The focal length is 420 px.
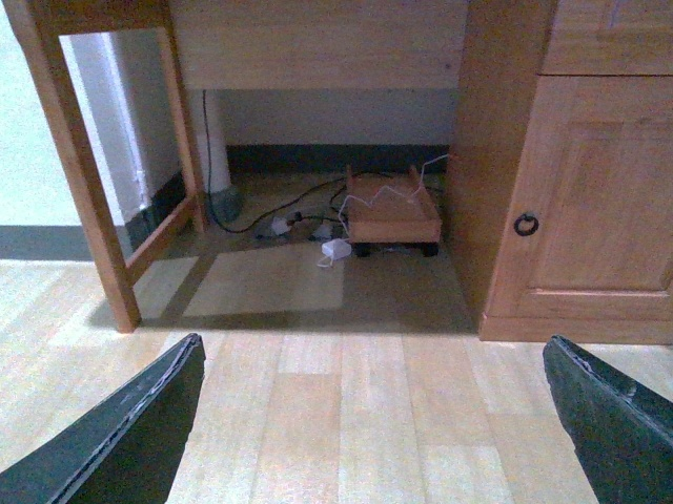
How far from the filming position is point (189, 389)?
91 mm

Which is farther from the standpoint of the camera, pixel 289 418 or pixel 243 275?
pixel 243 275

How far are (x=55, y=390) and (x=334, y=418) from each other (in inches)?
20.62

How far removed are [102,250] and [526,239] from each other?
79.5 centimetres

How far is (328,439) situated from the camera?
0.687 m

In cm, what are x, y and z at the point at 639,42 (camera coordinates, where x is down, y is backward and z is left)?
(-31.6, -61.1, -44.6)

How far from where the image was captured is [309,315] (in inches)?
37.65

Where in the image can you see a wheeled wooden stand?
(391, 215)

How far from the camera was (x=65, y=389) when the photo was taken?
774mm

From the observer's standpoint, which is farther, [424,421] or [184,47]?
[184,47]

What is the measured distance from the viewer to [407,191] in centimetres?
136.2

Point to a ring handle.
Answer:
(526,223)

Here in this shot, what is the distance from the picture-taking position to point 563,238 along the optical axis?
0.769 m

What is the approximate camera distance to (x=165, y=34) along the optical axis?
1.023 m

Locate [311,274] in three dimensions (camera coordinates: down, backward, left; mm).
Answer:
(46, -1094, 65)

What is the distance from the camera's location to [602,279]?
2.663 ft

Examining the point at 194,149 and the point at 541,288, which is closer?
the point at 541,288

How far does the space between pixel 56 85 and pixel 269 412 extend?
64.3cm

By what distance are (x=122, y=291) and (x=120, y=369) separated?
15.4cm
